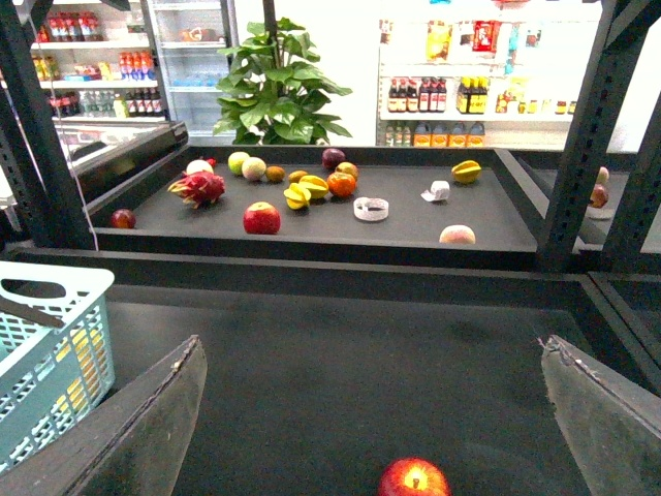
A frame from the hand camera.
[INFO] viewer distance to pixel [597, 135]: 66.6 centimetres
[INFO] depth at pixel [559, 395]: 9.3 centimetres
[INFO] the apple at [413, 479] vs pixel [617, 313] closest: the apple at [413, 479]
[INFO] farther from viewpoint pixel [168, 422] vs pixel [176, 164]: pixel [176, 164]
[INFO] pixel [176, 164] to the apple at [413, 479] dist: 131.9 centimetres
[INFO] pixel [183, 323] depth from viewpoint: 77.9 centimetres
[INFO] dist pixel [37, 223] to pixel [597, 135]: 110.5 centimetres
